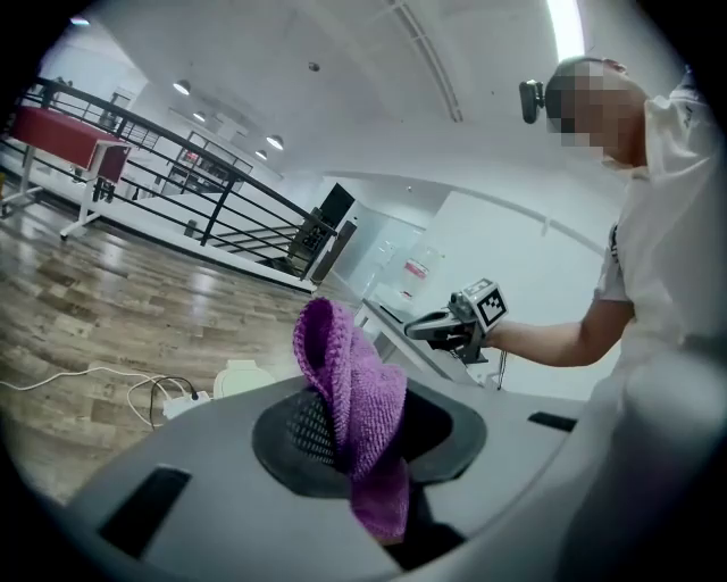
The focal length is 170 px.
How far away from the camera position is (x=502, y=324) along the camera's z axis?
0.886 feet

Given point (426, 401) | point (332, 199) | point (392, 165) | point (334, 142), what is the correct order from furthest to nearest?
point (332, 199) > point (334, 142) > point (392, 165) > point (426, 401)

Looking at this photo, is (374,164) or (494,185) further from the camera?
(374,164)

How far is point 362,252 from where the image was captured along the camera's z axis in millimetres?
4791

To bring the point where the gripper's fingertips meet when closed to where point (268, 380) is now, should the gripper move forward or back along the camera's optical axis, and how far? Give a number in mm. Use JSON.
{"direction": "forward", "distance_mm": 413}

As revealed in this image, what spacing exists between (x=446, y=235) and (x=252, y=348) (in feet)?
6.210

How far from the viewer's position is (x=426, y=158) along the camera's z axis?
191.1cm

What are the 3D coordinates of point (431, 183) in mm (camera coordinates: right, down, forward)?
(831, -1246, 1840)

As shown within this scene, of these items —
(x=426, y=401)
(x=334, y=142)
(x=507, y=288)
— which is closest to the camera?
(x=426, y=401)

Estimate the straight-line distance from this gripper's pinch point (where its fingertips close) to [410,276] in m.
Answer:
1.339

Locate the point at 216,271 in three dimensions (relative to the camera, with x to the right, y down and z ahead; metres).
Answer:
(-1.540, -0.152, 1.485)

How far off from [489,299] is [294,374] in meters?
1.249

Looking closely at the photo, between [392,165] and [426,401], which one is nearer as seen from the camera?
[426,401]

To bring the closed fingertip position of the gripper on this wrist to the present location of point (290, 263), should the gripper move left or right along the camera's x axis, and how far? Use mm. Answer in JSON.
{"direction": "left", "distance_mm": 1486}

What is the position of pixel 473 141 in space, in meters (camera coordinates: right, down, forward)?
(1.401, -1.836, 1.575)

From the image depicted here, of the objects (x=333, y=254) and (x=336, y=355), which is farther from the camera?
(x=333, y=254)

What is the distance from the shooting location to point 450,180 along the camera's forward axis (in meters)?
1.647

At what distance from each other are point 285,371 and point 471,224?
2.000 m

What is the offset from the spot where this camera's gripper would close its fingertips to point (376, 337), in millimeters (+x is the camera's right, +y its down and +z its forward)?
(103, 367, 1256)

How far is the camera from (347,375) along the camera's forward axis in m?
0.067

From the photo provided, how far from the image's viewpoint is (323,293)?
2965mm

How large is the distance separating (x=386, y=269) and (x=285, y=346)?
3277 mm

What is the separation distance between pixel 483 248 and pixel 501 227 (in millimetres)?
285

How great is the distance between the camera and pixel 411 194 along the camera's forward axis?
3.778m

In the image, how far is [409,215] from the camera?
4.177 m

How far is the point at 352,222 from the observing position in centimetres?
257.0

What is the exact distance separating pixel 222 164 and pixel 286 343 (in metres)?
1.841
